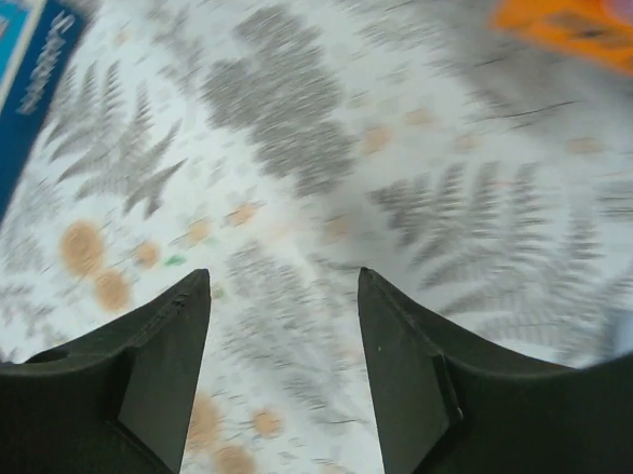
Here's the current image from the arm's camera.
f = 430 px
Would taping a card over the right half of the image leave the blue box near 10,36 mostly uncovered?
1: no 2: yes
2: yes
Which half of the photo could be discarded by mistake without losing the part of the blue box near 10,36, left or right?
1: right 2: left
1: right
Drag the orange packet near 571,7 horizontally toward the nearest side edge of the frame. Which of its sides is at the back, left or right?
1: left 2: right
1: left
